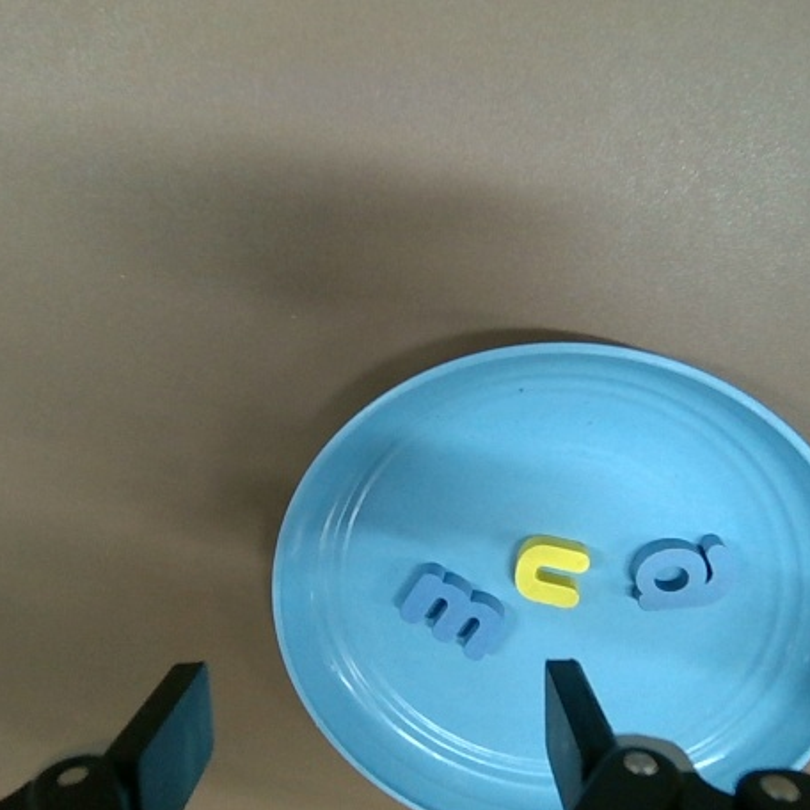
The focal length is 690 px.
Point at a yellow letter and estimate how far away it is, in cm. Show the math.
Pixel: (549, 569)
Edges: (543, 602), (559, 538)
Size in pixels = sqrt((559 - 543)^2 + (602 - 538)^2) = 66 px
True size ≈ 2.4 cm
Depth = focal length * true size / size in pixels = 690 * 2.4 / 66 = 25.1 cm
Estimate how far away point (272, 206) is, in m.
0.22
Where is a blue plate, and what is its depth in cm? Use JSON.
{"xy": [384, 514], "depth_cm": 24.7}
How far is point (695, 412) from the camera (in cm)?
21.5
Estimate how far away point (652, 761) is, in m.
0.11
